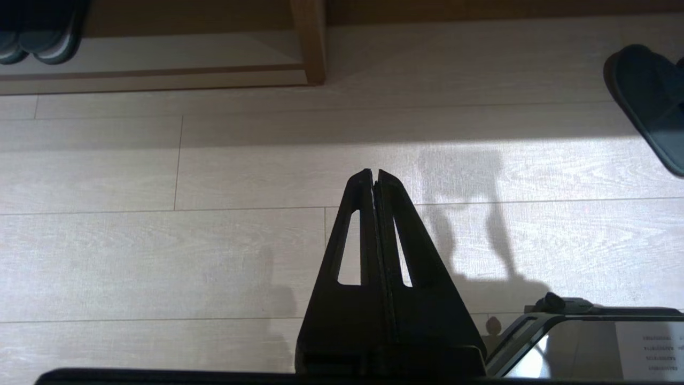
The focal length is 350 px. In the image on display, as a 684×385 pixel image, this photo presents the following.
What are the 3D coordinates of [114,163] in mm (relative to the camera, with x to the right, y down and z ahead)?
(-455, -60, 680)

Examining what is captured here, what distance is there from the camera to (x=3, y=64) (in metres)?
0.644

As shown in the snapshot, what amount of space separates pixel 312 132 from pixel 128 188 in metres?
0.374

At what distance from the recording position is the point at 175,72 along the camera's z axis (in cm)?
64.4

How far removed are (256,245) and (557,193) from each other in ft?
1.858

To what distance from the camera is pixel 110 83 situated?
2.208 ft

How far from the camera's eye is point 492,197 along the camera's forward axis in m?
0.646

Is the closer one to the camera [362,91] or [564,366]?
[564,366]

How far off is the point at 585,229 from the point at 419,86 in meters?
0.407

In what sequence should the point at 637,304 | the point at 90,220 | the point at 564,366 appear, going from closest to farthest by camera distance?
1. the point at 564,366
2. the point at 637,304
3. the point at 90,220

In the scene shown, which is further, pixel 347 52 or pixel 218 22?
pixel 347 52

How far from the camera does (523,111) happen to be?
0.678 meters

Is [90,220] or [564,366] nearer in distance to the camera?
[564,366]

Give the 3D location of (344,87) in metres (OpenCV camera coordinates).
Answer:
(0.001, -0.215, 0.701)

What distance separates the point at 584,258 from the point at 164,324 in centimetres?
75.9

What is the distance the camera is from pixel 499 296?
60.9cm

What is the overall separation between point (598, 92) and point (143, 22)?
89.6 centimetres

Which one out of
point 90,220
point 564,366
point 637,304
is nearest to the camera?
point 564,366

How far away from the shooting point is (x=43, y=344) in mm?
608

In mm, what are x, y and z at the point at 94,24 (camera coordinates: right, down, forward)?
(-481, -326, 662)

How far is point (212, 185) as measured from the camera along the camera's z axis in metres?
0.666

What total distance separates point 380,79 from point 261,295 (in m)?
0.475

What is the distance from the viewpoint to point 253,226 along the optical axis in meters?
0.646
